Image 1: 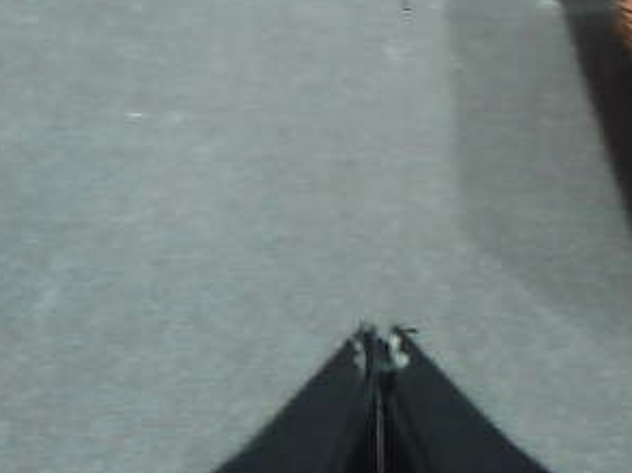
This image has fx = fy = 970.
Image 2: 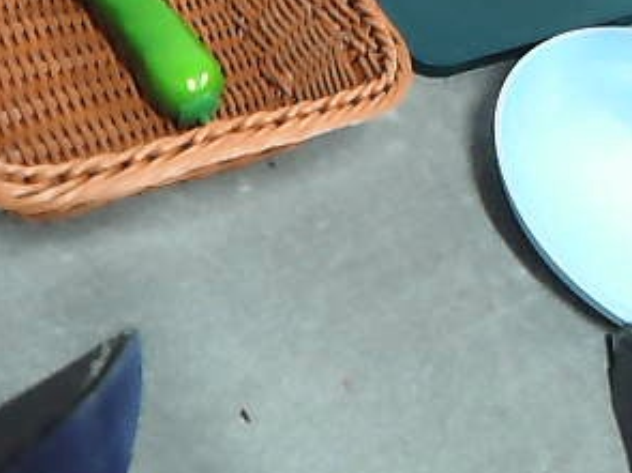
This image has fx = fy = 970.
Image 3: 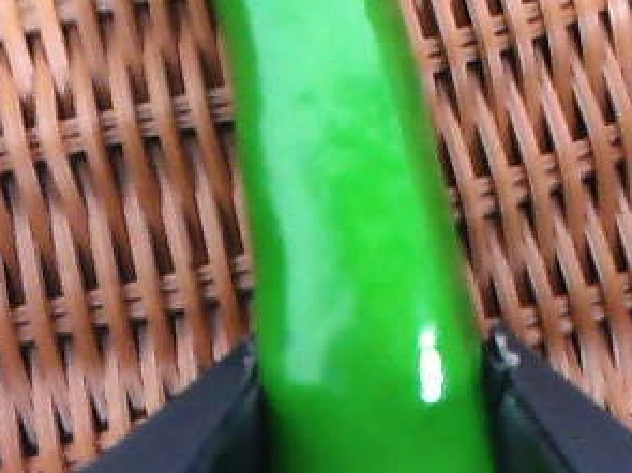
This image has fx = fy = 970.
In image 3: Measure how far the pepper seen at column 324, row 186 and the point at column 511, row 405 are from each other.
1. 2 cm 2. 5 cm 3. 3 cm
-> 3.
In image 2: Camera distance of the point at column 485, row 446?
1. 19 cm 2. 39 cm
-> 2.
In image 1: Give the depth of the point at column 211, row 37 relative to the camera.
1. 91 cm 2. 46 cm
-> 2.
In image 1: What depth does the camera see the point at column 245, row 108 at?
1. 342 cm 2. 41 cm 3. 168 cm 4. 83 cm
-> 2.
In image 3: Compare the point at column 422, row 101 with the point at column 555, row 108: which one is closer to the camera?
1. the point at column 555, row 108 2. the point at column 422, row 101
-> 2.
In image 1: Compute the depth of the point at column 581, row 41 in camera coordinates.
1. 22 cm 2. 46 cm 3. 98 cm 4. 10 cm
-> 2.
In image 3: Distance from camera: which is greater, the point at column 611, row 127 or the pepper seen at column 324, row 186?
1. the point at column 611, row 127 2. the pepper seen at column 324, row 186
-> 1.
